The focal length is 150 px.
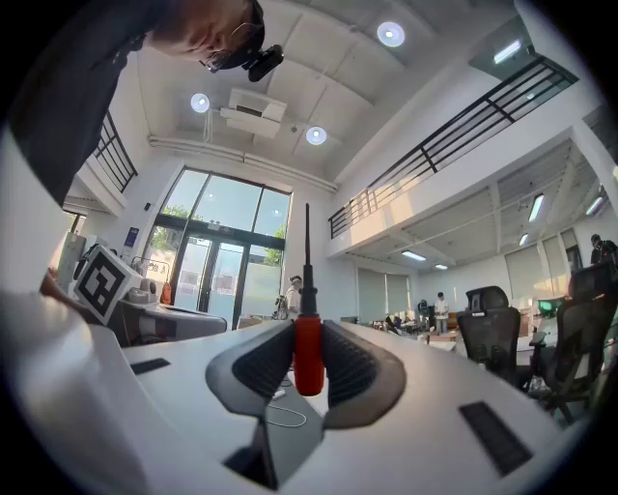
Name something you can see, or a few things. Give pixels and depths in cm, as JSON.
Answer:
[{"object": "screwdriver", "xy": [309, 356], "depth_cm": 8.9}]

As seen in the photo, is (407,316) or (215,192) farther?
(407,316)

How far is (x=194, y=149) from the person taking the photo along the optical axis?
3095mm

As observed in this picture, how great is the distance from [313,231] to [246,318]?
283.5cm

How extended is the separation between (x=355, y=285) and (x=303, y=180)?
3803mm

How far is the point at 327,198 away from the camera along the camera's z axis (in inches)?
191.11

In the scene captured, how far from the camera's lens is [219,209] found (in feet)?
11.344

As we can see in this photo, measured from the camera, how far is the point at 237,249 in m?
3.392

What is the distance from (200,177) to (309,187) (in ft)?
11.189

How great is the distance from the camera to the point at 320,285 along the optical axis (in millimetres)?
3863

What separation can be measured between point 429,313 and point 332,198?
19.907 feet

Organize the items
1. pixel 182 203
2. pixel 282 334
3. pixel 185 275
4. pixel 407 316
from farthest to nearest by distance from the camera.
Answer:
pixel 407 316 > pixel 182 203 > pixel 185 275 > pixel 282 334

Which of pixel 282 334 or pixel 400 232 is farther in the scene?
pixel 400 232

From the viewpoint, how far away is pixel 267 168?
4005 millimetres

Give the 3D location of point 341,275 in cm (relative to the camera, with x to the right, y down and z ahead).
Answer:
(90.5, 83.3, 428.6)

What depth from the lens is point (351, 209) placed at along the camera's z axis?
3.792 m

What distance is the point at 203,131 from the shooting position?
316.4cm

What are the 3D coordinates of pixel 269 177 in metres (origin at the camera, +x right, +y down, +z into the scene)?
(-1.274, -2.155, 4.131)
